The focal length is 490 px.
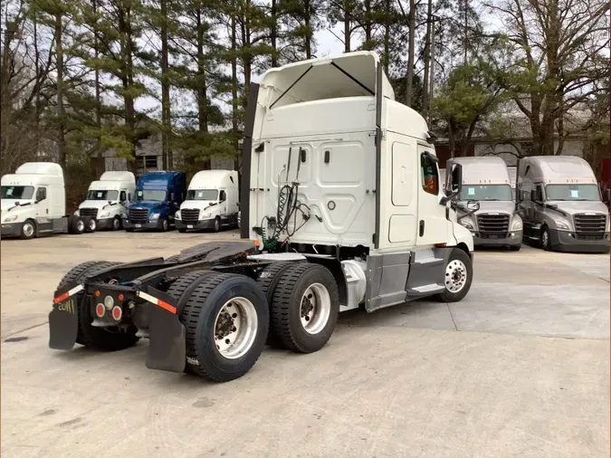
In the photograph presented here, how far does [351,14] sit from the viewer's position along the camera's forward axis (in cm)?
2592

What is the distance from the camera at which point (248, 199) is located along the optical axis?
7.45m

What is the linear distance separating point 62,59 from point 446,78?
20762 millimetres

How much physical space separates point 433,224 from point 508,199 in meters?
11.2

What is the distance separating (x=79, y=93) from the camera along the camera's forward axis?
28.7 metres

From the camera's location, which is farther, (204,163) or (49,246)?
(204,163)

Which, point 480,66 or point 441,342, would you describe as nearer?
point 441,342

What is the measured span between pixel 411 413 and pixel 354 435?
2.00 feet

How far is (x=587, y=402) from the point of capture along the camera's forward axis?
13.5ft

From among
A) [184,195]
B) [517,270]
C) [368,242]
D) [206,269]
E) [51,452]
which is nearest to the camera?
[51,452]

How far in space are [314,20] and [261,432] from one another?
26.7m

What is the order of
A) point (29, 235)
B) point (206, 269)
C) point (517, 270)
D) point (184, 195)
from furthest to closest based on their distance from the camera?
point (184, 195)
point (29, 235)
point (517, 270)
point (206, 269)

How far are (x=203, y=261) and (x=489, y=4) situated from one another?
2453 cm

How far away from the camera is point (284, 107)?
7.09 meters

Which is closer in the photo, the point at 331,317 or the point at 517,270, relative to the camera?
the point at 331,317

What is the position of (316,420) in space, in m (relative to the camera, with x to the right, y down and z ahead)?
(0.08, 1.46, 3.78)

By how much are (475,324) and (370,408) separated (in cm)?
322

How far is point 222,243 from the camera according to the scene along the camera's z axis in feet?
20.5

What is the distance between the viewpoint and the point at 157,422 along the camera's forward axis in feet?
12.3

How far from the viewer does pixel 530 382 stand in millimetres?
4562

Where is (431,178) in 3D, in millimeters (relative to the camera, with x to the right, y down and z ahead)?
(1861, -743, 7305)

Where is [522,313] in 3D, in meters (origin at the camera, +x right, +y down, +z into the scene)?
(3.22, 1.26, 7.32)

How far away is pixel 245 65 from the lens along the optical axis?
26234 millimetres
